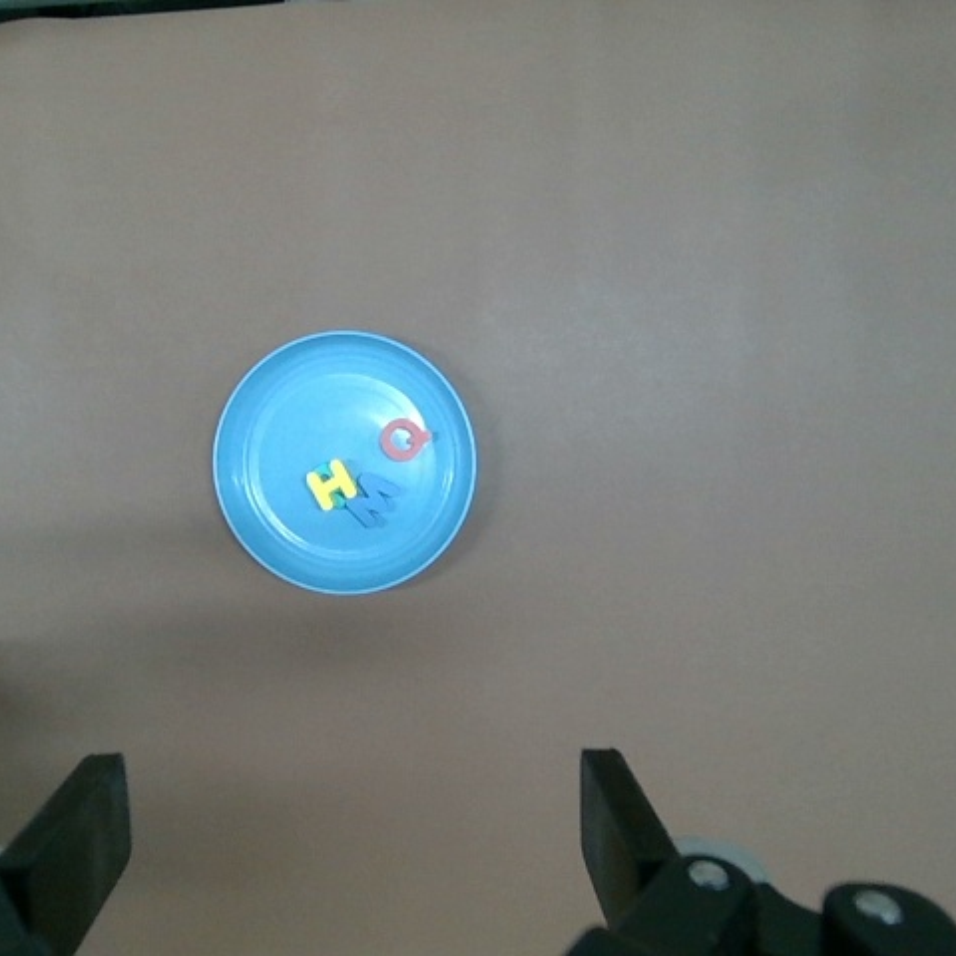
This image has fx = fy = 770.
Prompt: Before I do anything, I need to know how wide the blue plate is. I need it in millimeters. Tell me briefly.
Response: The blue plate measures 197 mm across.

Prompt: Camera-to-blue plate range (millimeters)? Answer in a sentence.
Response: The estimated depth of the blue plate from the camera is 595 mm.

